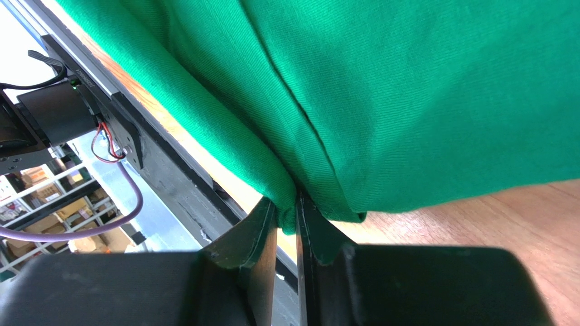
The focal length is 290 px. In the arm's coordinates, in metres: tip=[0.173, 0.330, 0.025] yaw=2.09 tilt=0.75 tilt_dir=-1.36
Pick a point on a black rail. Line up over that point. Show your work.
Black rail: pixel (170, 170)
Spot straight below the gripper: (285, 195)
Error right in the picture ~ -0.172 m
Error up in the picture ~ -0.085 m (measured in the arm's xy plane; from this camera angle, the point appears above the landing spot)
Picture right, in the arm's axes = (cos(yaw), sin(yaw)) = (cos(2.09), sin(2.09)) = (-0.496, 0.868)
Picture up, in the arm's axes = (-sin(yaw), cos(yaw)) = (-0.868, -0.496)
Move = error right * picture right + error up * picture up = -0.172 * (-0.496, 0.868) + (-0.085) * (-0.868, -0.496) = (0.159, -0.107) m
Goal = tip + move = (0.173, 0.330) + (0.159, -0.107) = (0.332, 0.223) m
Distance to move = sqrt(0.159**2 + (-0.107)**2) = 0.192 m
Lined up to begin with (within 0.02 m)? 0.192 >= 0.02, so no
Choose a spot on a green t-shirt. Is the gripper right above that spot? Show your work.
Green t-shirt: pixel (408, 88)
Spot straight below the gripper: (285, 195)
Error right in the picture ~ 0.046 m
Error up in the picture ~ 0.070 m
Picture right, in the arm's axes = (cos(yaw), sin(yaw)) = (cos(2.09), sin(2.09)) = (-0.496, 0.868)
Picture up, in the arm's axes = (-sin(yaw), cos(yaw)) = (-0.868, -0.496)
Move = error right * picture right + error up * picture up = 0.046 * (-0.496, 0.868) + 0.070 * (-0.868, -0.496) = (-0.084, 0.005) m
Goal = tip + move = (0.173, 0.330) + (-0.084, 0.005) = (0.089, 0.335) m
Distance to move = sqrt((-0.084)**2 + 0.005**2) = 0.084 m
Lined up (within 0.02 m)? 0.084 >= 0.02, so no
